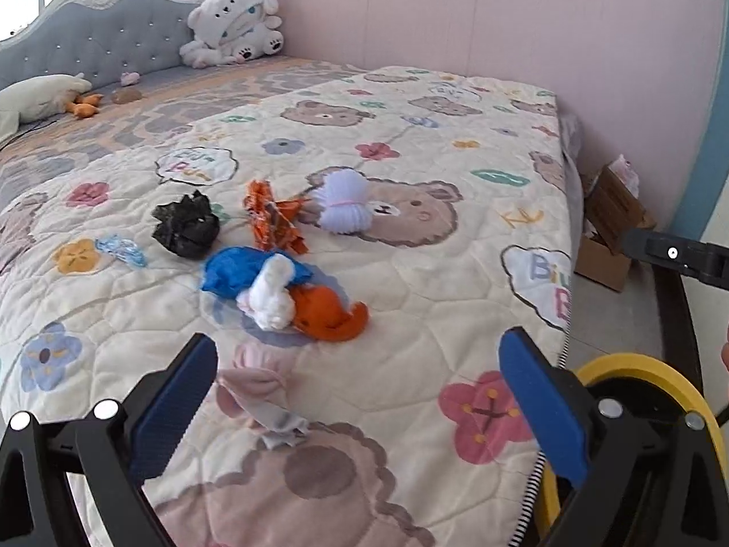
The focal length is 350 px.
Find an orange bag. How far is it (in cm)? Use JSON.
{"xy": [329, 317], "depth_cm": 27.6}
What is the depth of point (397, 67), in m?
1.64
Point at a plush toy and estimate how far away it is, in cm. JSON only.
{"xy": [232, 24], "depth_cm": 178.0}
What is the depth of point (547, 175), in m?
0.62
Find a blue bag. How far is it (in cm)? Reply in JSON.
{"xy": [237, 274], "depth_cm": 28.7}
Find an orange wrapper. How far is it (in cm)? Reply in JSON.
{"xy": [275, 225], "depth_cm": 37.3}
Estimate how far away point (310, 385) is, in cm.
24.2
